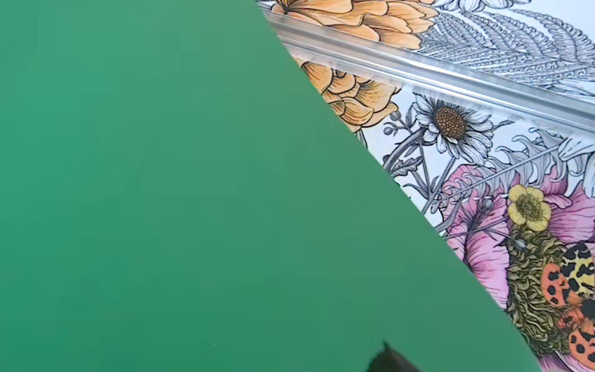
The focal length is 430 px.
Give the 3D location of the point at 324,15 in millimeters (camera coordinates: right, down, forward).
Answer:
(33, -225, 620)

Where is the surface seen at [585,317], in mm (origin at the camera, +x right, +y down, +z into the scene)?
(372, 162, 762)

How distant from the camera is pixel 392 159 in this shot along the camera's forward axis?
70.8 centimetres

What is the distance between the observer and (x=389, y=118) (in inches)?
27.96

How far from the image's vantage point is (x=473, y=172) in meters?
0.737

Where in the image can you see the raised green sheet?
(166, 230)

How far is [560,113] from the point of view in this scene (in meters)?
0.756

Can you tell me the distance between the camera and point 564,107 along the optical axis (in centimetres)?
75.0

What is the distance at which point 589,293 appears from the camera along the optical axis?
765mm

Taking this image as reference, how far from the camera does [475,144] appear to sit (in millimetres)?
740

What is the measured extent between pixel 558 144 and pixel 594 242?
0.135m

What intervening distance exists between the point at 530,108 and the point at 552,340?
304mm

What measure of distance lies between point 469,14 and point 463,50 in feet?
0.310

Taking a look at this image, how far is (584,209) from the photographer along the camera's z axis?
77.1 centimetres
